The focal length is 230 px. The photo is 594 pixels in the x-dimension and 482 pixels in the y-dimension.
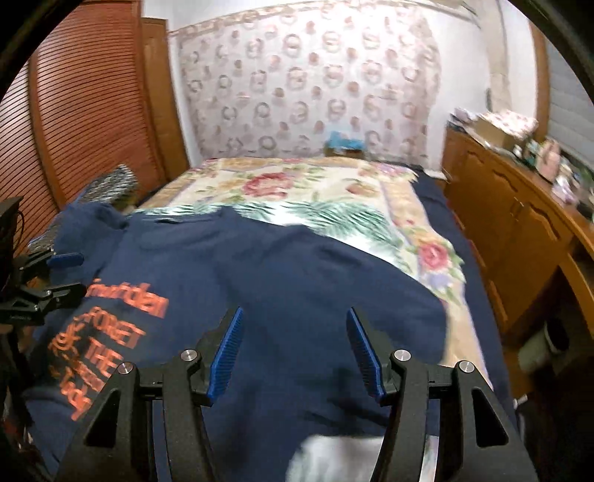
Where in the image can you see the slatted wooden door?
[85,119]

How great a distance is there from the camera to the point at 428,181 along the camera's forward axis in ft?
3.534

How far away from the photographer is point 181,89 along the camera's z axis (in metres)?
1.558

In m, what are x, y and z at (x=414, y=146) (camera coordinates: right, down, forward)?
(0.983, -0.898, 1.612)

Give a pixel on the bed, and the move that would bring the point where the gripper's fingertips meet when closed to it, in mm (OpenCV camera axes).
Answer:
[427,208], offset (560, -233, 744)

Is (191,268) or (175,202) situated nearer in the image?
(191,268)

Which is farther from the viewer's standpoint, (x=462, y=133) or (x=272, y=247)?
(x=462, y=133)

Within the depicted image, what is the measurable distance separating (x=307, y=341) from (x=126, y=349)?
0.206 meters

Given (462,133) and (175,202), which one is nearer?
(175,202)

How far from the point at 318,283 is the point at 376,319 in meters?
0.077

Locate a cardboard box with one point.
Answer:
(494, 132)

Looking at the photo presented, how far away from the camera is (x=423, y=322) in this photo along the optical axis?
20.3 centimetres

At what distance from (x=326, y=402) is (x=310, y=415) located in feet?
0.059

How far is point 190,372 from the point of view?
6.5 cm

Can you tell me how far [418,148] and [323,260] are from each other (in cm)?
188.3

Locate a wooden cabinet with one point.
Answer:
[512, 230]

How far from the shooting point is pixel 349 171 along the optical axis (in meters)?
1.167

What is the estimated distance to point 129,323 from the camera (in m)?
0.220

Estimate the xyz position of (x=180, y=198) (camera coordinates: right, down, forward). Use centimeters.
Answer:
(-57.8, -27.7, 103.0)

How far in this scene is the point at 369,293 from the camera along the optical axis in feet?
0.790

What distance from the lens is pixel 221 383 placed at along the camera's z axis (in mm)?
72
